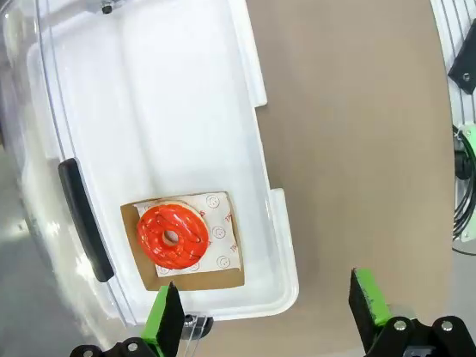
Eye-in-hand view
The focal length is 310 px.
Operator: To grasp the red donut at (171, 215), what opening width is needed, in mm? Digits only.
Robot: 90
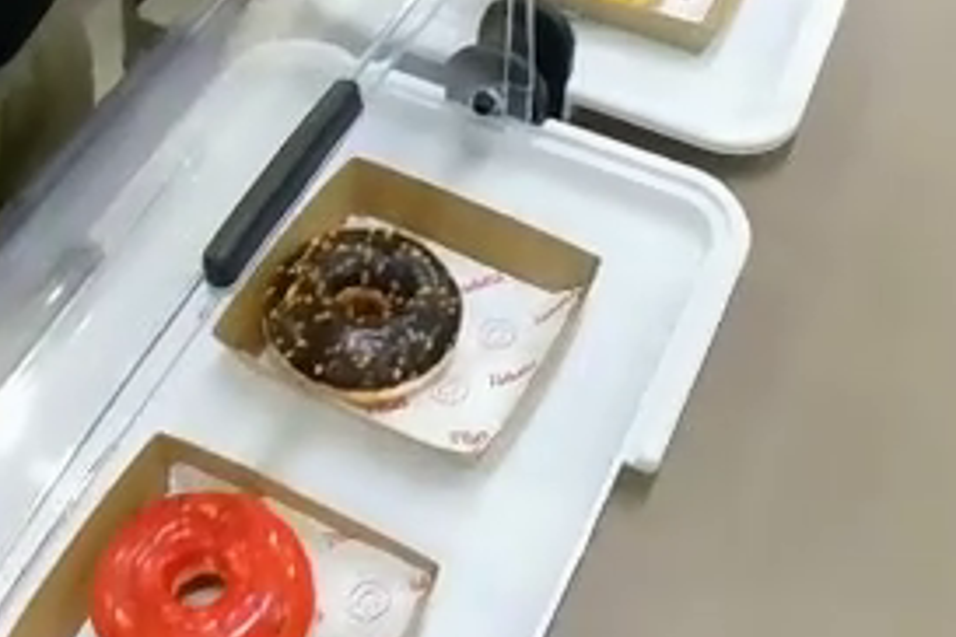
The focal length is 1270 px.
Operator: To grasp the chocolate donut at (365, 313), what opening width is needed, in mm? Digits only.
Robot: 87
